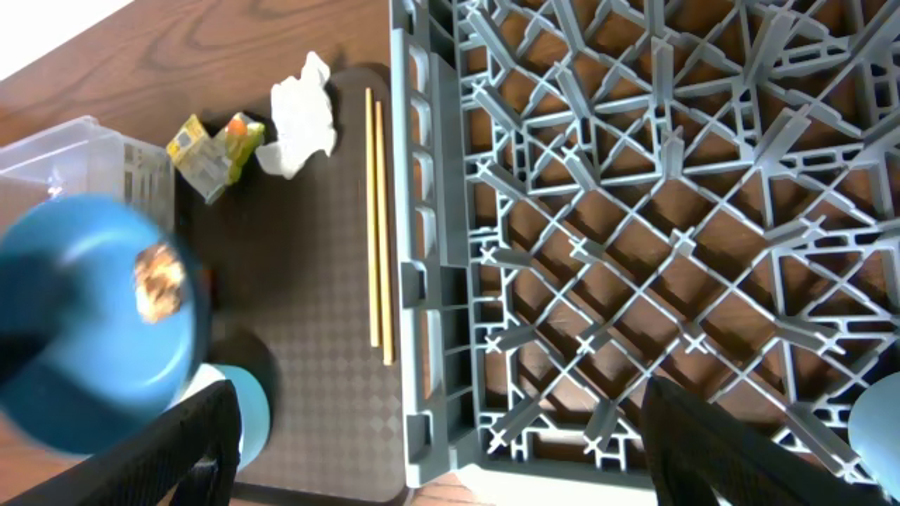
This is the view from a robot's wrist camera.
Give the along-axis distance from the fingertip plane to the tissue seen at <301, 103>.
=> 0.383 m.
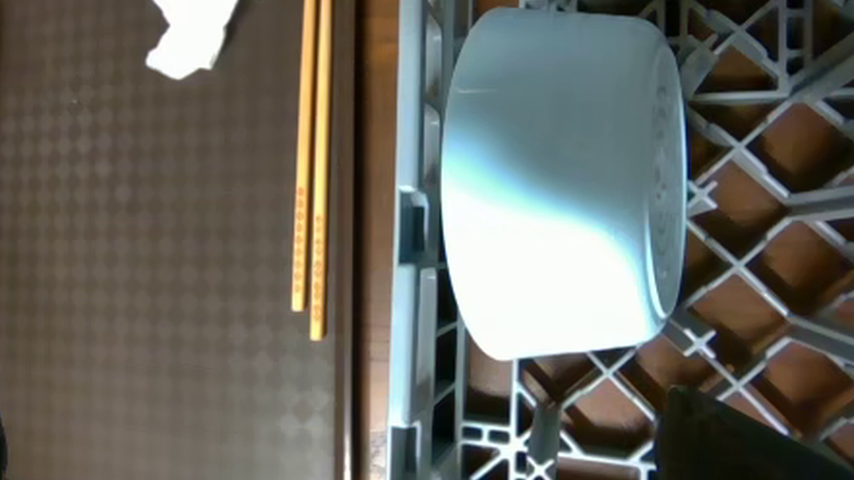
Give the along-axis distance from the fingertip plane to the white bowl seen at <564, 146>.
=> 0.080 m.
